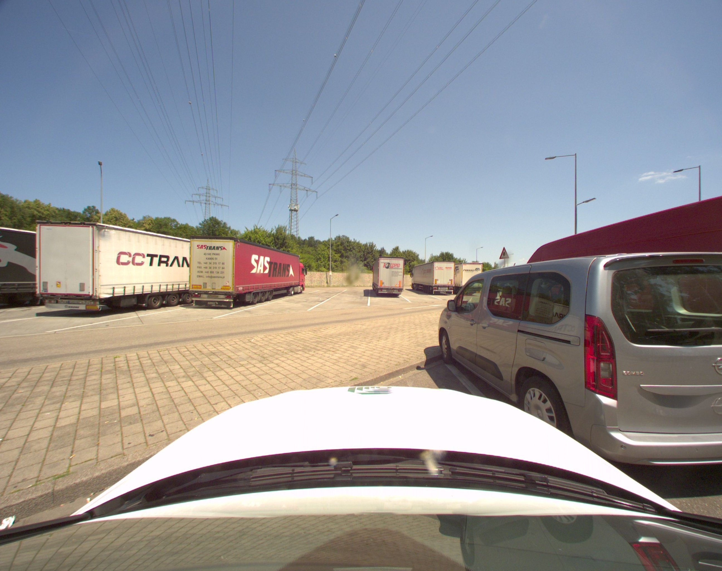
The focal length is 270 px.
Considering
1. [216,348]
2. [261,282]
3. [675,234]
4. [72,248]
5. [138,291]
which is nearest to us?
[675,234]

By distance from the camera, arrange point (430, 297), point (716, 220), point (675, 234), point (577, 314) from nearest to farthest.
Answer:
point (577, 314) → point (716, 220) → point (675, 234) → point (430, 297)

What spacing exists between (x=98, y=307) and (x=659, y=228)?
17.6 m

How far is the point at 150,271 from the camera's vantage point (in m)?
14.2

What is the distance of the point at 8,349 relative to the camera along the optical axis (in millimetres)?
6456

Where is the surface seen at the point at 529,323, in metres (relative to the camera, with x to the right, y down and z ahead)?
(1.61, 0.39, 2.66)

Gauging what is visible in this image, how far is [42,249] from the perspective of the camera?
11.4m

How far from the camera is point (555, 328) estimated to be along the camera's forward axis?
7.69 ft

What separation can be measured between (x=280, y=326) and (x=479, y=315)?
24.1 ft

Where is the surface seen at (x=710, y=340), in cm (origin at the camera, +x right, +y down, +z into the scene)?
(250, 41, 196)

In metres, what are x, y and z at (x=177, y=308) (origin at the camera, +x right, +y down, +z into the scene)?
(-10.83, 1.37, 15.53)

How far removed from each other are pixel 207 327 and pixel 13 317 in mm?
9503

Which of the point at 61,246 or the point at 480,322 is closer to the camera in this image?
the point at 480,322

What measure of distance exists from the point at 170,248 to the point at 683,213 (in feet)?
64.1

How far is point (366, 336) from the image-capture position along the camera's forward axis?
7146mm

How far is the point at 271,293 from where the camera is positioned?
2110 centimetres

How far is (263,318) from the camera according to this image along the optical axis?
12158 millimetres

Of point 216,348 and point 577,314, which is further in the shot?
point 216,348

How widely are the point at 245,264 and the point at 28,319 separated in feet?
28.8

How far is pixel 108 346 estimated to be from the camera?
6.58m

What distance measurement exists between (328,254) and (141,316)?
40.7m

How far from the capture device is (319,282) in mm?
47485

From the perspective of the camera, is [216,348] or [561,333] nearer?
[561,333]
